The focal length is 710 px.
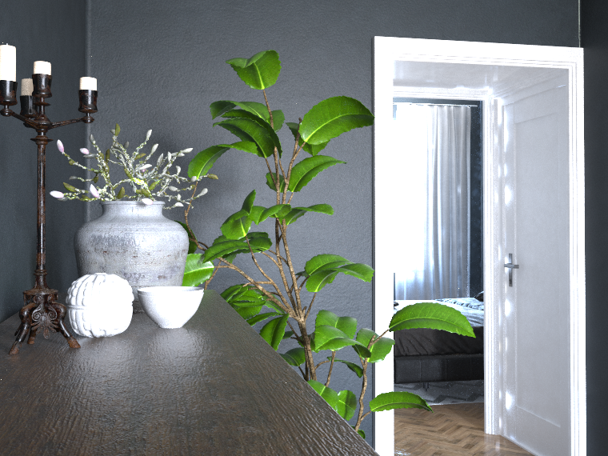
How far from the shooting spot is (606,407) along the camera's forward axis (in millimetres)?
3535

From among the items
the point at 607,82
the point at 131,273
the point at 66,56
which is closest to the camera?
the point at 131,273

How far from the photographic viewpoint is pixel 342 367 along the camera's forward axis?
11.4 ft

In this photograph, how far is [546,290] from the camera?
13.5 ft

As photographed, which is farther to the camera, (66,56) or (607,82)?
(607,82)

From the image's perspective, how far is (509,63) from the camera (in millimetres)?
3636

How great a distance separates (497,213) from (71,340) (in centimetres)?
391

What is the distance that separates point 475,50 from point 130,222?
2593 millimetres

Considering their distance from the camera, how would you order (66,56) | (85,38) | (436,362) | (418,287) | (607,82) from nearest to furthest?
(66,56), (85,38), (607,82), (436,362), (418,287)

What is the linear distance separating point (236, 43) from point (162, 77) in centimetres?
39

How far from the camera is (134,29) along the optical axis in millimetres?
3247

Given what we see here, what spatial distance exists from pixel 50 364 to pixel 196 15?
2.66m

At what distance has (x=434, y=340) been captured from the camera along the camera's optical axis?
5.52 m

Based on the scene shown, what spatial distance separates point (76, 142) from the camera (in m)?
2.83

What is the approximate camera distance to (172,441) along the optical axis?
0.60 m

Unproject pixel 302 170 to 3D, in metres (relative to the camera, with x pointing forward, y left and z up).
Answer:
(2.31, 0.00, 0.19)

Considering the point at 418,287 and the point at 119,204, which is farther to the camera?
the point at 418,287

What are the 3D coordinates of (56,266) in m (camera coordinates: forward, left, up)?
(2.25, 0.79, -0.12)

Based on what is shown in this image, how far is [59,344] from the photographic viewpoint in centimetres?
108

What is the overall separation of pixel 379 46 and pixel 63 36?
161cm

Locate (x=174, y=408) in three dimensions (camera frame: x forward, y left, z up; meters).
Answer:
(0.71, 0.13, -0.18)

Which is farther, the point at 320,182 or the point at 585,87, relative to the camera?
the point at 585,87

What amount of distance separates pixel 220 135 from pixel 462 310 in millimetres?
3548
